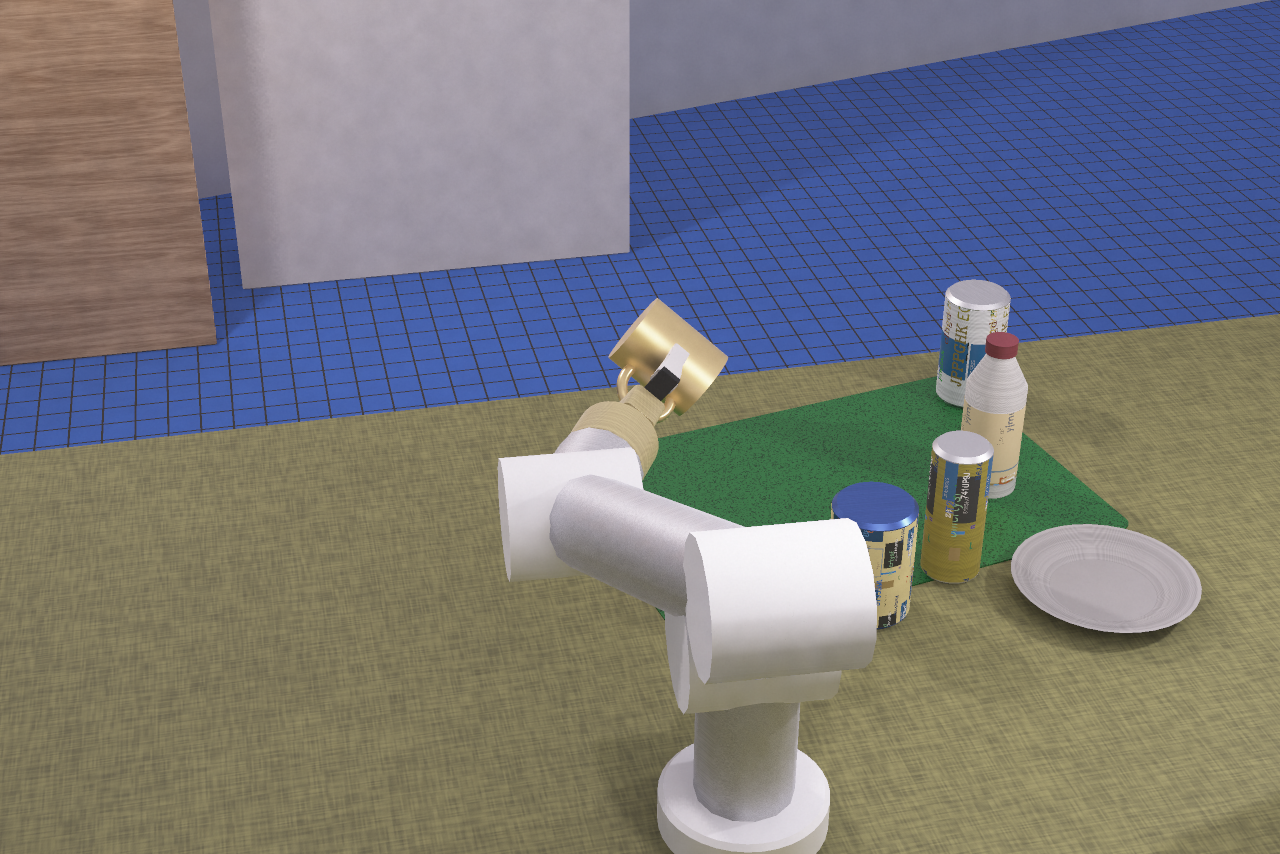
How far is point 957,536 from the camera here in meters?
1.594

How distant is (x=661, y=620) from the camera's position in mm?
1581

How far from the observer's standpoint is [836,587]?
1.136 m

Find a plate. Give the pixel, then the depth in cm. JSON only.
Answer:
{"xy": [1106, 578], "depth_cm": 162.8}

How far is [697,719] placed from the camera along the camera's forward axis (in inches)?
51.39

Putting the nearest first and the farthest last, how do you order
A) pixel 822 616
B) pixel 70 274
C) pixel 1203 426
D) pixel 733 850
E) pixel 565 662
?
pixel 822 616 → pixel 733 850 → pixel 565 662 → pixel 1203 426 → pixel 70 274

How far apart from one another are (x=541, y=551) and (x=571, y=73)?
218.8 cm

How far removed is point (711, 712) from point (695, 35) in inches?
126.13

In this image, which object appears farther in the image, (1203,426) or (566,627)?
(1203,426)

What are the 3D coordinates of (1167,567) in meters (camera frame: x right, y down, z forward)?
(0.474, 0.126, 1.628)

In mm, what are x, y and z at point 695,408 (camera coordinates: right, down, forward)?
(58, -19, 1896)

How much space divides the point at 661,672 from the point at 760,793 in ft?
0.767

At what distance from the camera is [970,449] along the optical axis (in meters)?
1.568

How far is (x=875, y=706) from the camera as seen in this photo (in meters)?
1.482

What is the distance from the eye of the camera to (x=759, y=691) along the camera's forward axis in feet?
4.075

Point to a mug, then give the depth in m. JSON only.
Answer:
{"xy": [655, 347], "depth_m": 1.602}

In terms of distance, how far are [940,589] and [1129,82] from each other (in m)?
3.220

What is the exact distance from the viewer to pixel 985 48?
15.438 feet

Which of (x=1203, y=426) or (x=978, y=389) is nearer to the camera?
(x=978, y=389)
